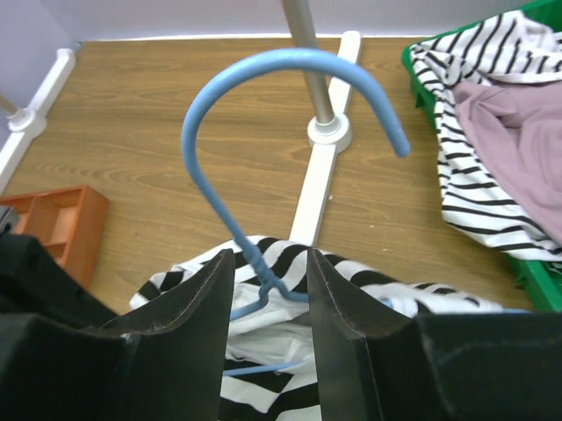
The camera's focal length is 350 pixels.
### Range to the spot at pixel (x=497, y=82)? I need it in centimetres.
42.4 centimetres or so.

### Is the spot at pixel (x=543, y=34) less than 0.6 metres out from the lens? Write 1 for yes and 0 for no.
1

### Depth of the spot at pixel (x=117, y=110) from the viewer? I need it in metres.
It's about 0.624 metres away.

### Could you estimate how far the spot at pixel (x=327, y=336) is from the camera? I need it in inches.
3.2 inches, roughly.

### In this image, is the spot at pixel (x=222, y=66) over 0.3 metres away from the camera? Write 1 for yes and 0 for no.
1

